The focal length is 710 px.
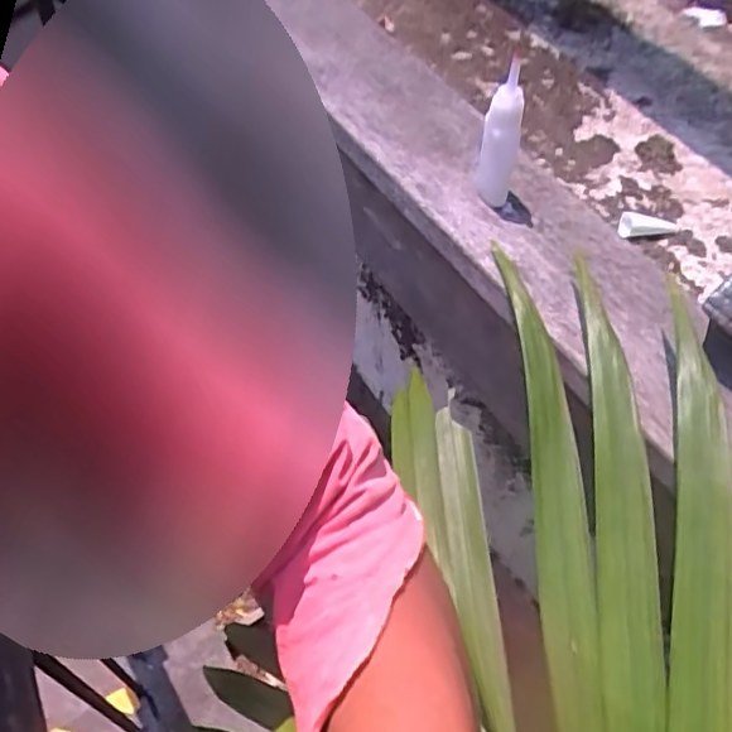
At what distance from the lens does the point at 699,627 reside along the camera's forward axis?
28.2 cm

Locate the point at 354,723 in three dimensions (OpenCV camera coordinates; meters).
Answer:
(-0.005, 0.151, 0.301)

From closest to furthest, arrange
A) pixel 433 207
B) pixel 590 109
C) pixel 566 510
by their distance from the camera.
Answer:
1. pixel 566 510
2. pixel 433 207
3. pixel 590 109

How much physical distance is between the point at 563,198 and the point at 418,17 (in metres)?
0.34

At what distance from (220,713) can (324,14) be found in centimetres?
113.9

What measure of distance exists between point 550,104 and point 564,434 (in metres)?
0.32

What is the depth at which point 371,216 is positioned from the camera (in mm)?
483

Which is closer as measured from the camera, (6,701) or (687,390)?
(687,390)

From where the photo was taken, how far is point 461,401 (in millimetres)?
530

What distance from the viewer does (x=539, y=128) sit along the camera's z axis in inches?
21.72

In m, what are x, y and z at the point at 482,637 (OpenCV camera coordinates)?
(0.058, 0.134, 0.352)

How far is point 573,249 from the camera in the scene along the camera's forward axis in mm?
383

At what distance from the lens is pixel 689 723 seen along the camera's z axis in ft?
0.92

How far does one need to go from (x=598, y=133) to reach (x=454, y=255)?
0.699 feet

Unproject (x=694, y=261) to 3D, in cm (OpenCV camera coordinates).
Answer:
(20.4, -6.5, 44.4)

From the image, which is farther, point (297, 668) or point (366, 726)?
point (297, 668)

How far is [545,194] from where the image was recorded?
0.40 meters

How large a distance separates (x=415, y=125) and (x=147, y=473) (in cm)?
27.0

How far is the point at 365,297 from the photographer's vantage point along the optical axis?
602mm

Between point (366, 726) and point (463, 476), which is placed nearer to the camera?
point (366, 726)

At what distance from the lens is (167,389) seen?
0.35 m

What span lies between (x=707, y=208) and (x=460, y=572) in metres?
0.29

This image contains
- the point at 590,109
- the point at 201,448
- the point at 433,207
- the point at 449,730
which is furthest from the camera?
the point at 590,109
